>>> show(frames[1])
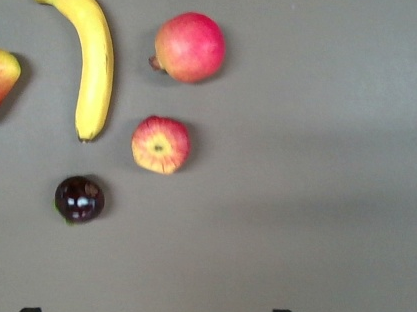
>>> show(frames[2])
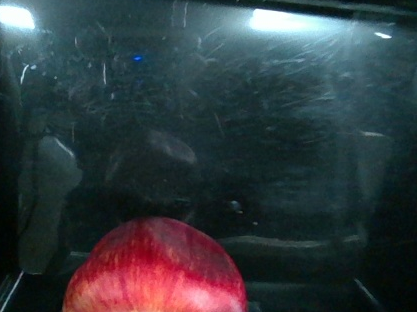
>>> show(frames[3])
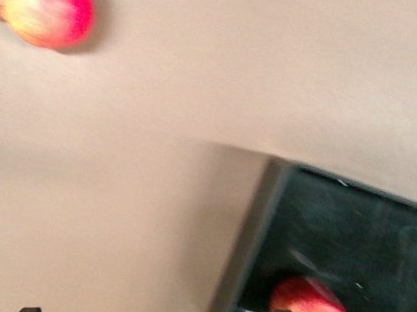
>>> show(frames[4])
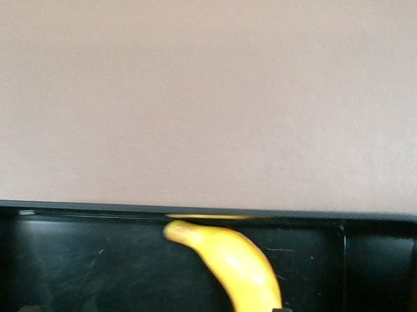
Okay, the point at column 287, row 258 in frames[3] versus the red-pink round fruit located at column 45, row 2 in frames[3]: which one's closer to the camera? red-pink round fruit located at column 45, row 2 in frames[3]
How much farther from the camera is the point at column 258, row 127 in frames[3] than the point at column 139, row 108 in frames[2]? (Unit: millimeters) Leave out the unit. 213
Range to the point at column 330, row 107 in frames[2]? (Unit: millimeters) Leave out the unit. 211
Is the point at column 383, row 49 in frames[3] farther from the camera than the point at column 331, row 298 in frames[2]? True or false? true
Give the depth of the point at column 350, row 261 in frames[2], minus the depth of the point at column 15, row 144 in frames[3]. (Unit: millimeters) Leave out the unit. -162
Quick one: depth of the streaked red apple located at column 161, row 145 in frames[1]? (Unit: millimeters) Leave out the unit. 438
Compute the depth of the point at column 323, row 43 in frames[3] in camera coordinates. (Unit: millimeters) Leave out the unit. 400
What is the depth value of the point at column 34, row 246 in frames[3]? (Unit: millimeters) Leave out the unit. 423
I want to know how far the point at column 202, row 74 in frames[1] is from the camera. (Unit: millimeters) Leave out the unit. 446
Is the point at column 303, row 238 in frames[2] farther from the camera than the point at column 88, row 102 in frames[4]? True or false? false
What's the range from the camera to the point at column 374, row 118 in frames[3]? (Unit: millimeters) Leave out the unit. 414
